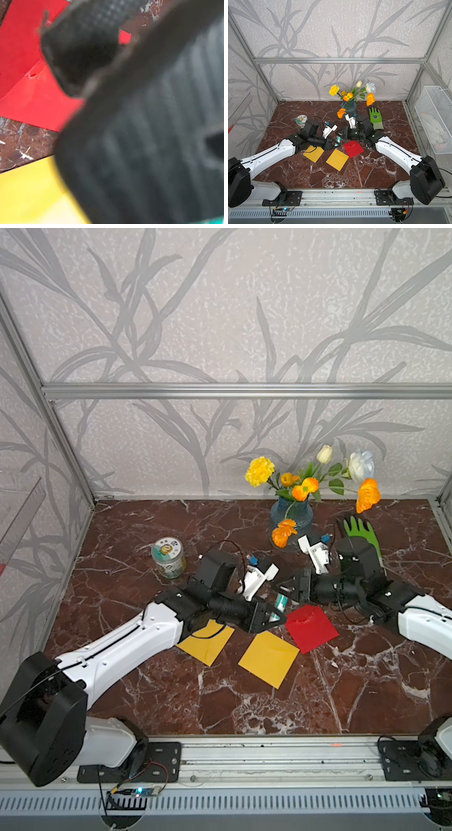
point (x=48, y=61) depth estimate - 2.5 inches
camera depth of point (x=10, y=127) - 9.7 inches
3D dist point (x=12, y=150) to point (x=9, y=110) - 1.1 inches
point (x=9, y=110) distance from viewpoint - 9.6 inches
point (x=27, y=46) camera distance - 10.0 inches
